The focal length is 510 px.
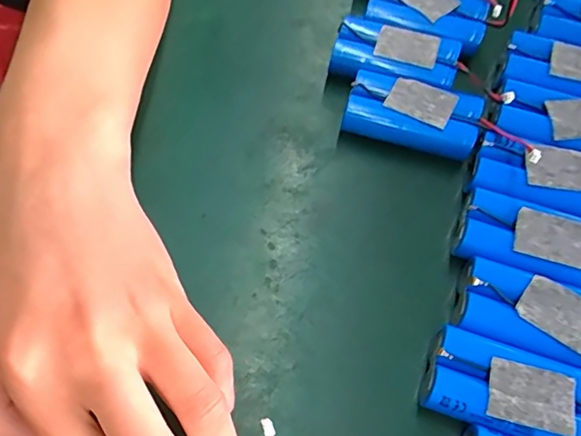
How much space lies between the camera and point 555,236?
0.237 metres

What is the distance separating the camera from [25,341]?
0.147 meters

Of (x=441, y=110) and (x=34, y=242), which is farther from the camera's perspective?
(x=441, y=110)

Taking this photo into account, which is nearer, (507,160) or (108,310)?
(108,310)

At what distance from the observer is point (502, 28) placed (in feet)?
0.979

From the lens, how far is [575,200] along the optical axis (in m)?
0.250

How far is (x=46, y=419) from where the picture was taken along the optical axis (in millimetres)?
150

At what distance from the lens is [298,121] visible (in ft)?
0.940

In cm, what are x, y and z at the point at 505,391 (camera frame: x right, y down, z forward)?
(8.1, 6.7, 19.9)

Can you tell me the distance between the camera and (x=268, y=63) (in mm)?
317

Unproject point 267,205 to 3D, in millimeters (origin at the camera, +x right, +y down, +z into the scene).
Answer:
(-13, -5, 255)

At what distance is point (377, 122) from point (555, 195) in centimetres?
8.9

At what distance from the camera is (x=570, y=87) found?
0.288m

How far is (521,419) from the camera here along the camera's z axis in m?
0.193

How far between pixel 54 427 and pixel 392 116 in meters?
0.209

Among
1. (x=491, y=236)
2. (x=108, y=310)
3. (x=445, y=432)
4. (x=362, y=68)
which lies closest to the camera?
(x=108, y=310)

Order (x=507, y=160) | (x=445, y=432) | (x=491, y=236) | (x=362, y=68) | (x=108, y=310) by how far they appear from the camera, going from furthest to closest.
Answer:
(x=362, y=68) → (x=507, y=160) → (x=491, y=236) → (x=445, y=432) → (x=108, y=310)

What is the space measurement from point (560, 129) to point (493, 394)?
0.140 meters

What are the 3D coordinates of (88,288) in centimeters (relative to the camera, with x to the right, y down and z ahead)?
(-6.7, 2.3, 16.0)

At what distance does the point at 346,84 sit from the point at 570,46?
116 millimetres

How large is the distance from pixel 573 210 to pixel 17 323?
0.236 metres

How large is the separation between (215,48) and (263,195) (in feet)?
0.387
